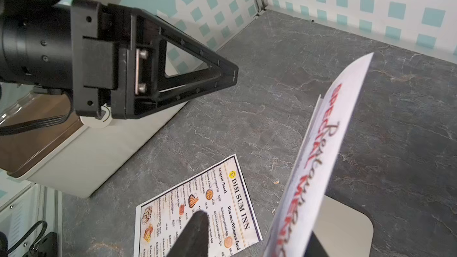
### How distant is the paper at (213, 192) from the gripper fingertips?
Around 29.5 cm

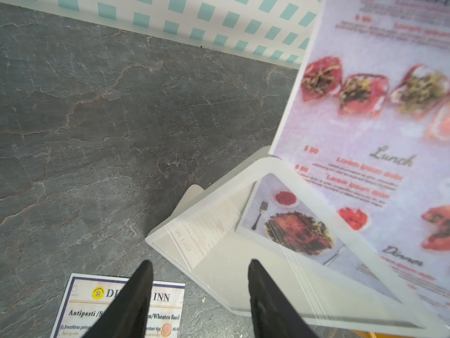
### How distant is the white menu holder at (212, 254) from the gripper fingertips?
Around 10.8 cm

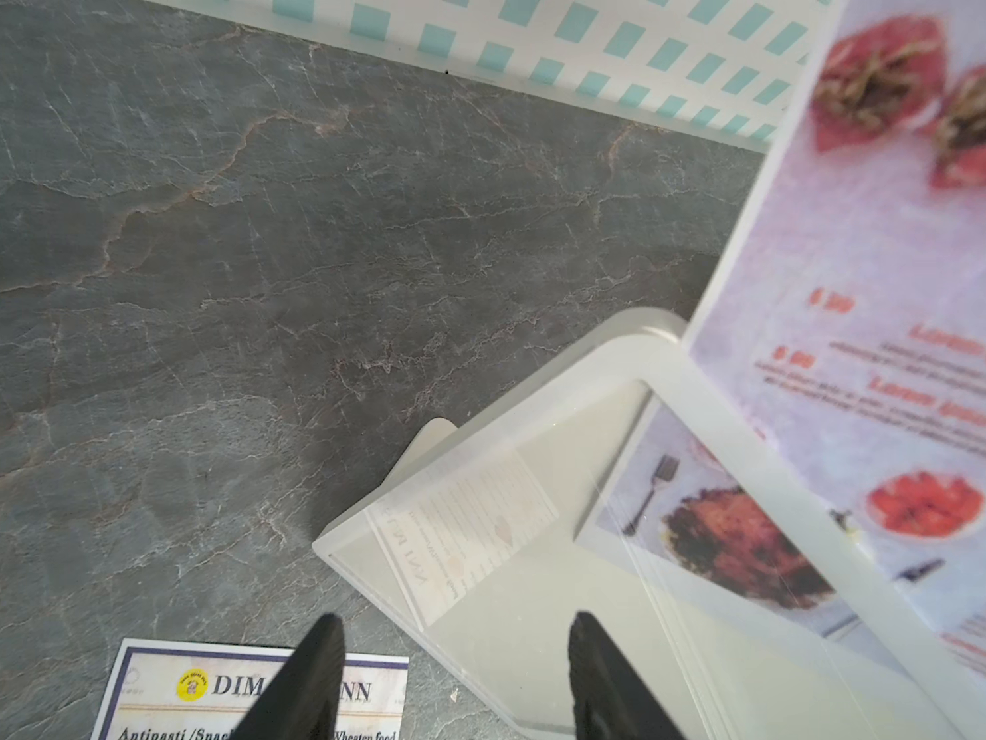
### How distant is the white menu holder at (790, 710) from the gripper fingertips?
Around 12.4 cm

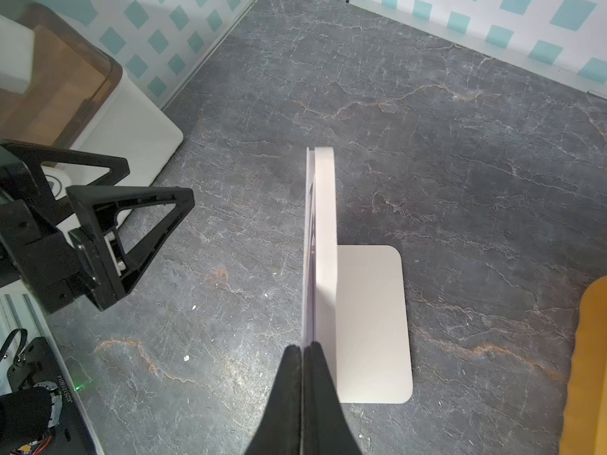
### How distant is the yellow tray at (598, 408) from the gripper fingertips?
Around 26.4 cm

